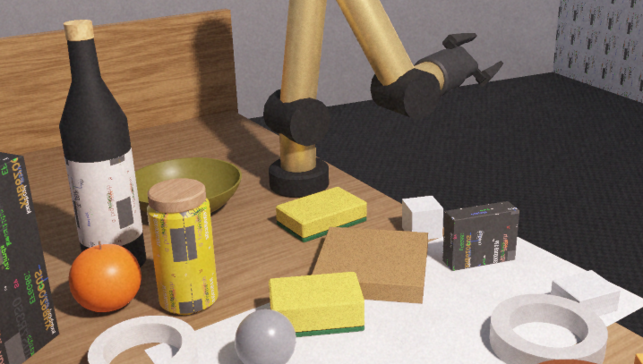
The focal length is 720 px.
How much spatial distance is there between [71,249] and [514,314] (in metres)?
0.56

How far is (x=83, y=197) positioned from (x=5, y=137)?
1.658 ft

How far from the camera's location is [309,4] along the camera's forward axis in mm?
986

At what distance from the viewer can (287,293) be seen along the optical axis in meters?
0.76

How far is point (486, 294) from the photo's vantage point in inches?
32.09

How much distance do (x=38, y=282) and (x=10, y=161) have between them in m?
0.13

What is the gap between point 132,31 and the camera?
1.31 meters

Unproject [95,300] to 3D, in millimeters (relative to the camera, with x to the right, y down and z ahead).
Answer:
(-241, 127, 771)

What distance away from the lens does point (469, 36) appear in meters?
1.23

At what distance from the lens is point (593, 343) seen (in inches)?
27.07

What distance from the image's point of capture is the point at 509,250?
0.88 metres

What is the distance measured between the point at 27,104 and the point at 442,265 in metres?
0.79

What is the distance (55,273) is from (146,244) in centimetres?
11.8

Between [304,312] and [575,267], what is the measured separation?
0.35m

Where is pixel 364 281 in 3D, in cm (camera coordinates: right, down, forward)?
(4.8, 11.1, 80.4)

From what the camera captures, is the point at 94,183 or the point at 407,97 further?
the point at 407,97

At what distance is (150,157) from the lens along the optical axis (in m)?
1.24

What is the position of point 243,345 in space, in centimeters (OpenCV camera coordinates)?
(-7.3, 15.3, 67.6)

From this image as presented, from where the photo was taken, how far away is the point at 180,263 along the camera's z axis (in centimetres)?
76.3
